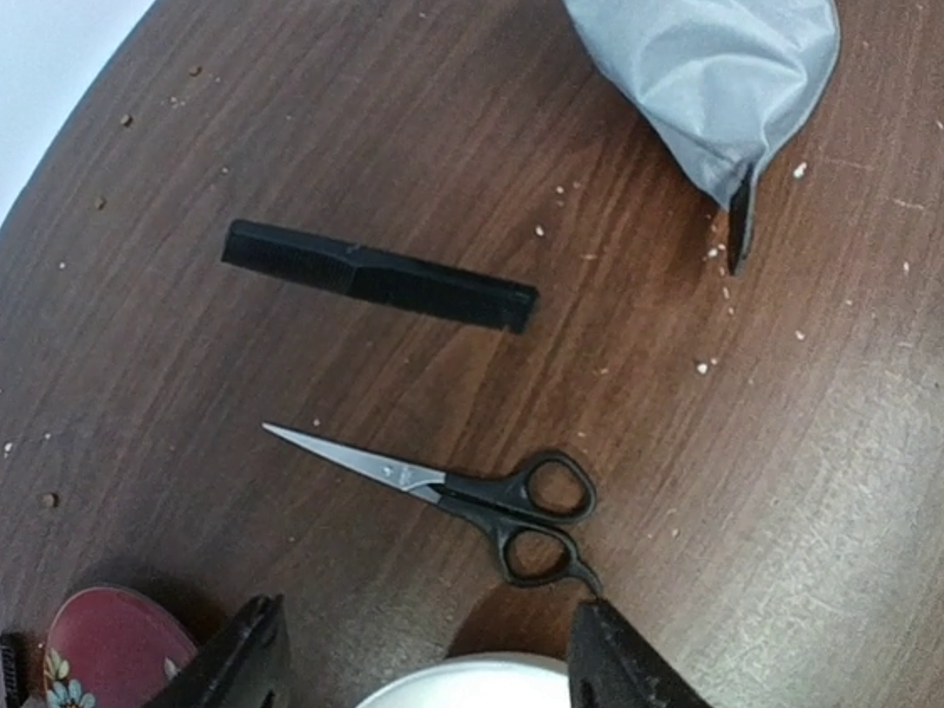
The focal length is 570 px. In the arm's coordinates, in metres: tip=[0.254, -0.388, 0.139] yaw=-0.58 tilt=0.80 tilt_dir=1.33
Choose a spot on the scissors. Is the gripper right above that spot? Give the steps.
Scissors: pixel (503, 505)
Spot straight below the gripper: (531, 568)
Error right in the image ≈ -0.011 m
Error up in the image ≈ 0.025 m
Image right, in the arm's axes = (cos(yaw), sin(yaw)) = (cos(-0.58), sin(-0.58)) = (0.836, -0.548)
Image up, in the arm's axes = (-sin(yaw), cos(yaw)) = (0.548, 0.836)
Move = error right * image right + error up * image up = -0.011 * (0.836, -0.548) + 0.025 * (0.548, 0.836) = (0.005, 0.027) m
Goal = tip + move = (0.254, -0.388) + (0.005, 0.027) = (0.259, -0.361) m
Length of the move = sqrt(0.005^2 + 0.027^2) = 0.027 m
Lined up (within 0.02 m)? 0.027 >= 0.02, so no
